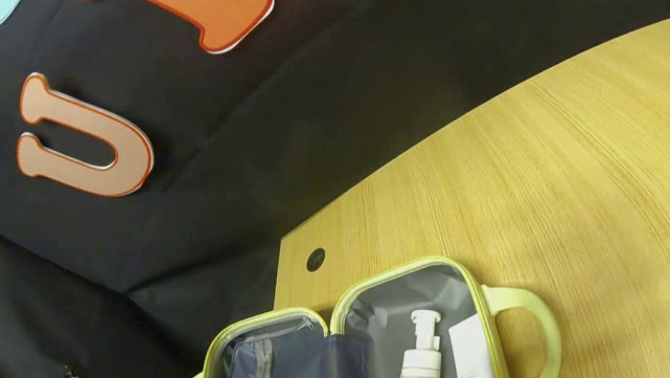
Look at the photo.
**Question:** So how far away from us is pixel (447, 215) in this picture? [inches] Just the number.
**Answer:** 19.2

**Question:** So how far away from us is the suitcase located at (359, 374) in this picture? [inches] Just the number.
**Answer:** 14.6

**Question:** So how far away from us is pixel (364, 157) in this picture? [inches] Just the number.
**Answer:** 23.7

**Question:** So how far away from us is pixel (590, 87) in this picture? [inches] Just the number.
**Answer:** 15.9

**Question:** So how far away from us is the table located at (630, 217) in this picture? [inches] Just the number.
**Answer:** 10.7

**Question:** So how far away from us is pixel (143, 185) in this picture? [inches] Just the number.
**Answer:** 20.9

